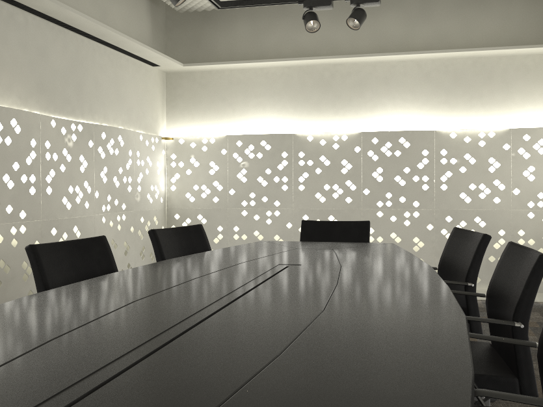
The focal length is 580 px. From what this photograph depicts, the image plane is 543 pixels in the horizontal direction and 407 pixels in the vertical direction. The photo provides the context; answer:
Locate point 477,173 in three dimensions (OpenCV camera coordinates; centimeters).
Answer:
(167, -24, 462)

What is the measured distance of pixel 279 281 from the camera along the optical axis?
191cm

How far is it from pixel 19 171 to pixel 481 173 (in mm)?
3390

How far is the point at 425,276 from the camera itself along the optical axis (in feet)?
6.47

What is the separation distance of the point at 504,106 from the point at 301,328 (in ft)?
13.2

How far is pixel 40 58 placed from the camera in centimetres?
364

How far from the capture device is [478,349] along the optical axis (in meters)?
2.06

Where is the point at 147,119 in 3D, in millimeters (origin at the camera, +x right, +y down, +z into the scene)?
(-1086, -738, 5062)

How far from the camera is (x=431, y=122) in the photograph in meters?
4.83

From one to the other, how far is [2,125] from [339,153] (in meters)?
2.66

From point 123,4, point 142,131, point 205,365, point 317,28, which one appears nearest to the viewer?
point 205,365

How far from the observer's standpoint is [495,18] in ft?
15.3

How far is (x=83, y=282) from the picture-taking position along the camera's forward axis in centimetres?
192

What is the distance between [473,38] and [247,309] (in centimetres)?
403

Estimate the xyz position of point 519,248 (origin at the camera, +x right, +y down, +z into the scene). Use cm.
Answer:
(89, 16, 205)

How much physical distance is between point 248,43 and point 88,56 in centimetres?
157

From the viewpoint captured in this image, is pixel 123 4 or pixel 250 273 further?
pixel 123 4

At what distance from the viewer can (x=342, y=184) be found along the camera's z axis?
489 cm

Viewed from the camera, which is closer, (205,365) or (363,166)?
(205,365)

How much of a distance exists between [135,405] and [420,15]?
4628 mm

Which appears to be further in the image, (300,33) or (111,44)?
(300,33)

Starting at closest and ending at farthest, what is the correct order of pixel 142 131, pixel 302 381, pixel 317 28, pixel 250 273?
pixel 302 381, pixel 250 273, pixel 317 28, pixel 142 131

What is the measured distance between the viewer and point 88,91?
4.16 meters
